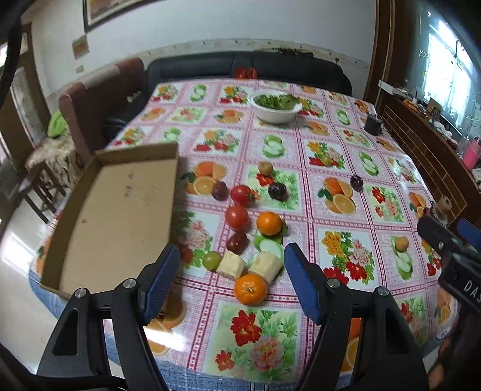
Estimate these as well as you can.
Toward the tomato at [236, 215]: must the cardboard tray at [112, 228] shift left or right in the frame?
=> right
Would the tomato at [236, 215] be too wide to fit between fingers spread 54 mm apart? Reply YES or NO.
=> NO
